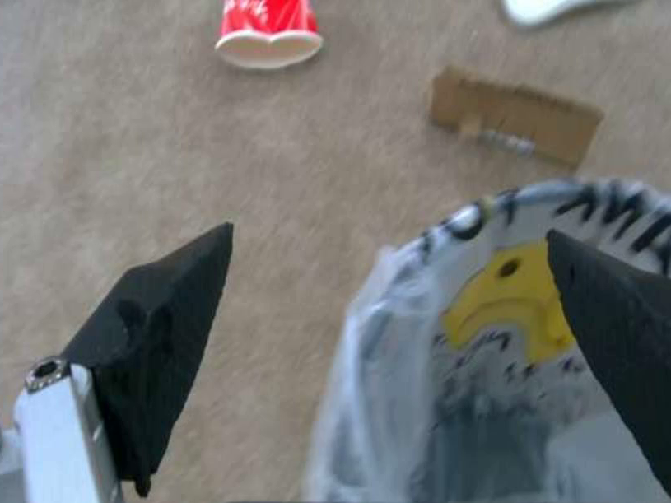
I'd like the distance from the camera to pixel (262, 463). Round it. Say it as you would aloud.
Forty-one centimetres.
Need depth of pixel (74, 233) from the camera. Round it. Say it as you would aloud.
Fifty-five centimetres.
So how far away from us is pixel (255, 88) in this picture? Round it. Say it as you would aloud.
Sixty centimetres.
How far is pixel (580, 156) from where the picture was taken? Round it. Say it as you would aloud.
Forty-seven centimetres.
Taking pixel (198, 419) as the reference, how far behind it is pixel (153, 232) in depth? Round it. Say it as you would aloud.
Nine centimetres.
